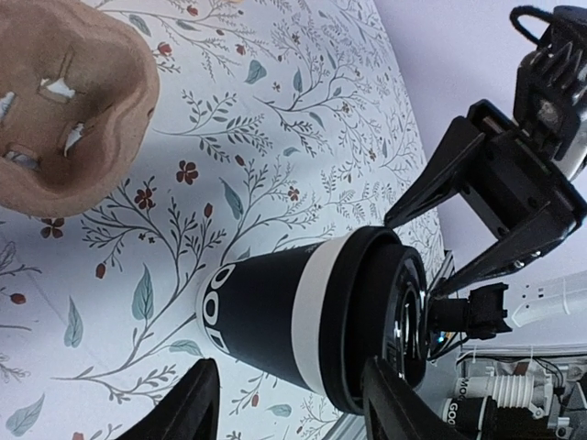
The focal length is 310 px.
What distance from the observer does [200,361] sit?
0.09 meters

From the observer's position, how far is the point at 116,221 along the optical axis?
15.7 cm

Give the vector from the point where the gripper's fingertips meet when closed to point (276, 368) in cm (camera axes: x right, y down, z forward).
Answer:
(-0.7, 1.7, 3.7)

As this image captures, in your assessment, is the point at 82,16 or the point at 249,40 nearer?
the point at 82,16

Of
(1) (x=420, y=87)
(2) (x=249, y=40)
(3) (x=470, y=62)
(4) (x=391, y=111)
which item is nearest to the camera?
(2) (x=249, y=40)

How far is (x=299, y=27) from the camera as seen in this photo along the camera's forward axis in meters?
0.32

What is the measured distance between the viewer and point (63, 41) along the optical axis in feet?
0.36

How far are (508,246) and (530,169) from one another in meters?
0.05

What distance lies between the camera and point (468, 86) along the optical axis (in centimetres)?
54.9

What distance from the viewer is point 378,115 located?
44.2 centimetres

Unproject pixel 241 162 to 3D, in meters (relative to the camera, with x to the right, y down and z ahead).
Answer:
(-0.037, -0.040, 0.233)

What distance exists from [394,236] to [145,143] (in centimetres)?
15.2

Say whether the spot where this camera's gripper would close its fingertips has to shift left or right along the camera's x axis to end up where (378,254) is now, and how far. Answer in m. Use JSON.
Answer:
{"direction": "right", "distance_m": 0.036}

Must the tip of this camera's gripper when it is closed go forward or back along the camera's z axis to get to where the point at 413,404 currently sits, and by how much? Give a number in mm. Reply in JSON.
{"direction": "back", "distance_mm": 31}

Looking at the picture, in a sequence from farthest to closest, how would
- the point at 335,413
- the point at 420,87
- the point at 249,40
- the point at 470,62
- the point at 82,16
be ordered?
the point at 420,87 → the point at 470,62 → the point at 335,413 → the point at 249,40 → the point at 82,16

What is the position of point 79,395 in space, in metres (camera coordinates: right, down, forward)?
(-0.114, 0.097, 0.122)

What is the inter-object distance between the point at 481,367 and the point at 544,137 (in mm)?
891

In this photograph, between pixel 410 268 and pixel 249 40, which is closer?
pixel 410 268

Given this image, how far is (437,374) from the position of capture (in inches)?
21.05

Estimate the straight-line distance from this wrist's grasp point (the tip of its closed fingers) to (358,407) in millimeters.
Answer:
38

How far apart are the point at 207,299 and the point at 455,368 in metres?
0.74

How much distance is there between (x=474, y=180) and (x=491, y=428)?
2.297ft

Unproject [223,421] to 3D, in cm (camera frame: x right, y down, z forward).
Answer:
(-4.8, 14.6, 18.6)

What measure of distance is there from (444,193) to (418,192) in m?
0.04

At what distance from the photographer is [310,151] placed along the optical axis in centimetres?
30.0

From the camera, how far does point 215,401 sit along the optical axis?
0.287 feet

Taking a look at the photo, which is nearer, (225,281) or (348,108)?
(225,281)
